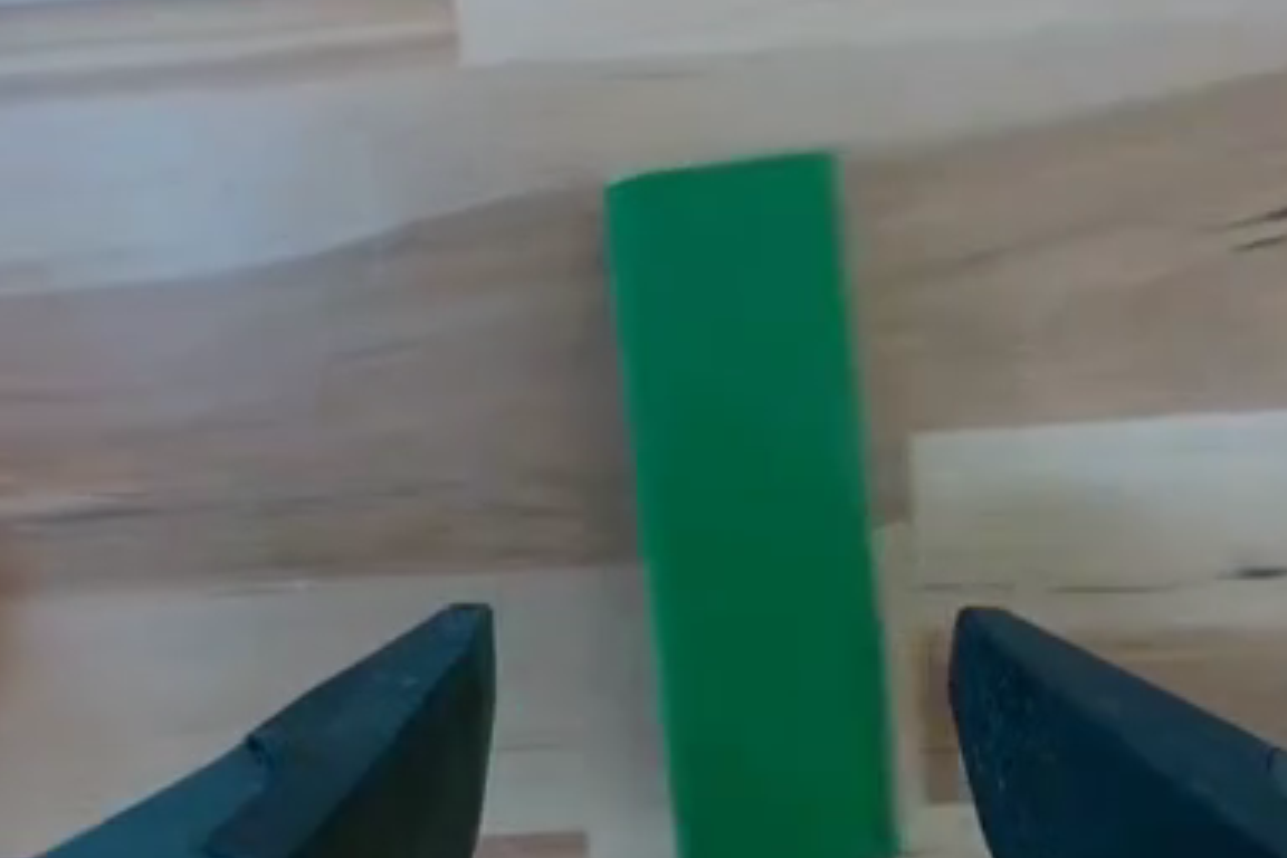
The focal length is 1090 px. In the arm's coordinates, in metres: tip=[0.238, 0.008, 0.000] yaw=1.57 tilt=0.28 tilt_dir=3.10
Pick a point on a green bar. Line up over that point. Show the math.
Green bar: pixel (735, 514)
Going straight down, the gripper lands at: (743, 661)
Offset right in the picture ≈ 0.000 m
Offset up in the picture ≈ 0.015 m
Picture right, in the arm's axes = (cos(yaw), sin(yaw)) = (cos(1.57), sin(1.57)) = (0.001, 1.000)
Picture up, in the arm's axes = (-sin(yaw), cos(yaw)) = (-1.000, 0.001)
Move = offset right × picture right + offset up × picture up = 0.000 × (0.001, 1.000) + 0.015 × (-1.000, 0.001) = (-0.015, 0.000) m
Goal = tip + move = (0.238, 0.008) + (-0.015, 0.000) = (0.223, 0.008) m
Distance to move = √((-0.015)² + 0.000²) = 0.015 m
Already lined up (within 0.02 m)? 0.015 < 0.02, so yes
